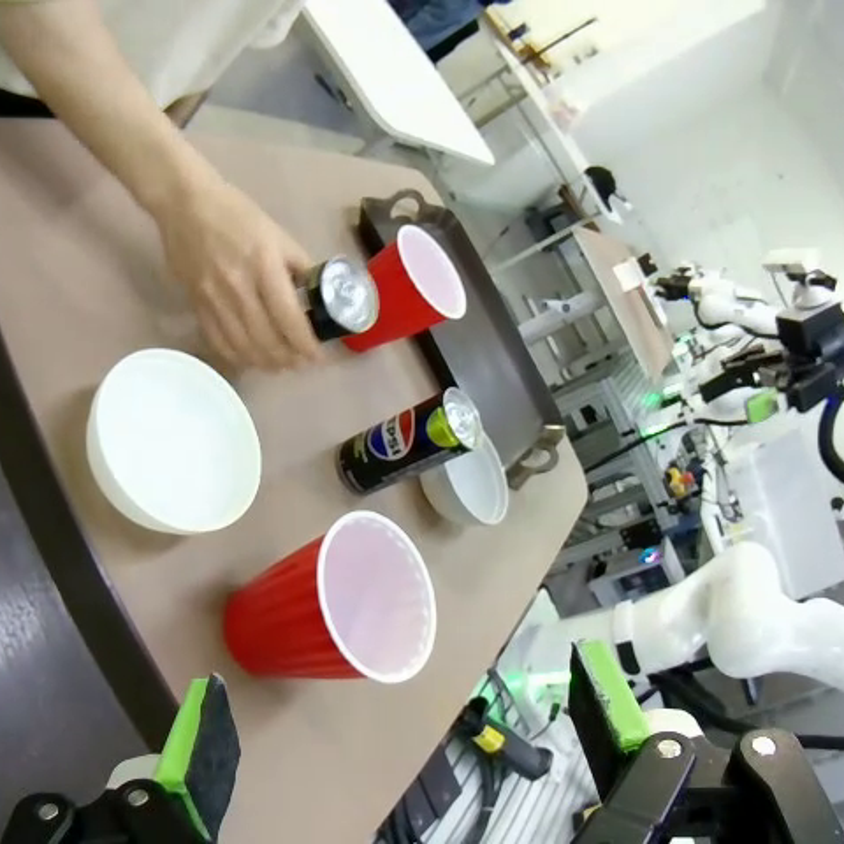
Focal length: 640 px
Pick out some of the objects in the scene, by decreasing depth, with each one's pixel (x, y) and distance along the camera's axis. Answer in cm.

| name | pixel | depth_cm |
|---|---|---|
| white table | [523, 76] | 291.4 |
| white table | [651, 341] | 212.6 |
| white table | [387, 74] | 110.4 |
| large black baking tray | [484, 354] | 85.5 |
| white bowl | [472, 487] | 63.9 |
| red plastic cup | [419, 285] | 52.9 |
| red plastic cup | [357, 600] | 39.2 |
| white bowl | [173, 447] | 34.6 |

